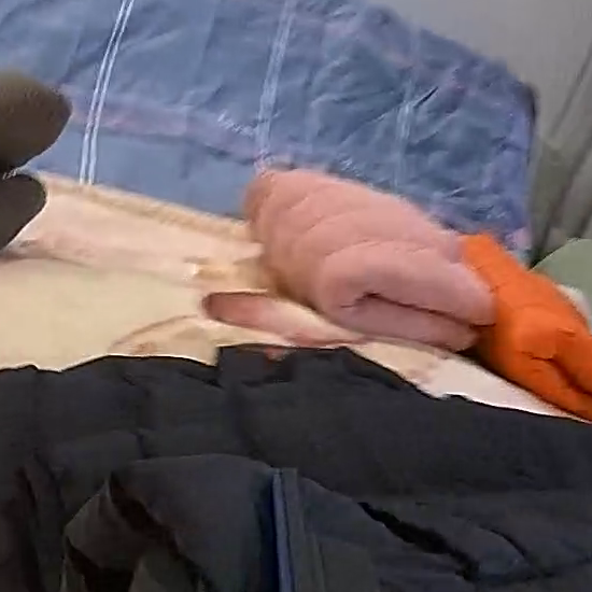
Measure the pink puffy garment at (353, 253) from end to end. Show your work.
Real size ≈ 33.1 cm
Edge pixels: (246, 199), (490, 322)
Apparent size = √((490 − 246)² + (322 − 199)²) = 273 px
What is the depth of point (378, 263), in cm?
64.9
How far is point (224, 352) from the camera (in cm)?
47.6
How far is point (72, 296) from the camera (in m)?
0.513
